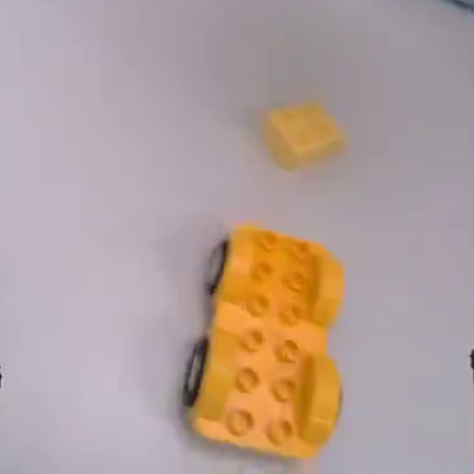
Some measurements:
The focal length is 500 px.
Report the distance the pale yellow block at (304, 136) lies ahead of the fingertips along the gripper's heading. No need to be exact.
Roughly 19 centimetres.
Operator check: the pale yellow block at (304, 136) left or right of TCP?
Easy: right.
